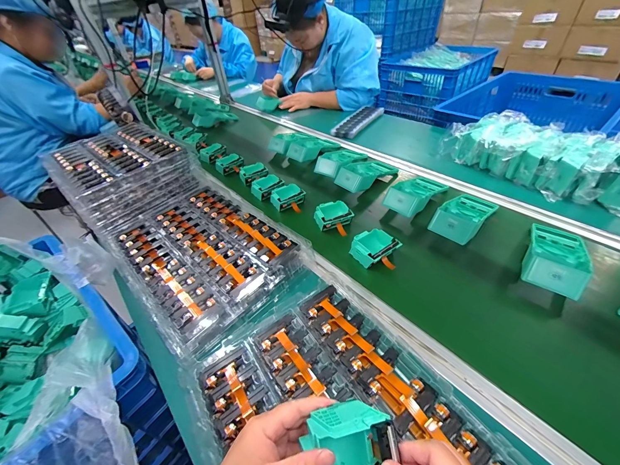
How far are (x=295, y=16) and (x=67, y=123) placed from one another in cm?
101.2

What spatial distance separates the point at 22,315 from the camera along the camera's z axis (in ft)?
1.588

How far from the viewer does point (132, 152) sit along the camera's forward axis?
2.312 feet

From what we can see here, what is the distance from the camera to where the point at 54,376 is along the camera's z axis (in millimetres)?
336

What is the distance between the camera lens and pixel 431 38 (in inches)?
81.88

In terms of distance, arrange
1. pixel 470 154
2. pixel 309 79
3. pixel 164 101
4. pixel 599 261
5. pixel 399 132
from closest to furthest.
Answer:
pixel 599 261, pixel 470 154, pixel 399 132, pixel 309 79, pixel 164 101

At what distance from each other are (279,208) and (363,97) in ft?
2.549

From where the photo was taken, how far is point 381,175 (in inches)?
29.19

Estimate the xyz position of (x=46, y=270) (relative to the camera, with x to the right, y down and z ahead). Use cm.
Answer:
(-51.8, 7.6, 53.7)

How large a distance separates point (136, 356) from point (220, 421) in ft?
0.525

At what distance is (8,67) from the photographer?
907 millimetres

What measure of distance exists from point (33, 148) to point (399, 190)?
1426mm

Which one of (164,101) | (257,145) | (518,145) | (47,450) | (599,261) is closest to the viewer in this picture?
(47,450)

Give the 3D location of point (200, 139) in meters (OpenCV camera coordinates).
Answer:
(-0.408, -0.345, 1.012)

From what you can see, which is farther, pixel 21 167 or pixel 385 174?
pixel 21 167

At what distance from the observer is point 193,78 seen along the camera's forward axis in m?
1.858

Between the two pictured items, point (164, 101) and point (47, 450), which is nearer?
point (47, 450)

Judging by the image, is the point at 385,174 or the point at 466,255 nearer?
the point at 466,255

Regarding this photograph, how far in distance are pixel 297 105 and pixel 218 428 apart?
1230 mm

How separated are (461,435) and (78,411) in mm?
449

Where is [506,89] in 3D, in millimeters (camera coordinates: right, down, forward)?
(980, -713, 1359)

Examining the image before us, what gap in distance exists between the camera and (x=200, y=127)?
1173 mm

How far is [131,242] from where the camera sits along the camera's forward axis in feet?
1.825
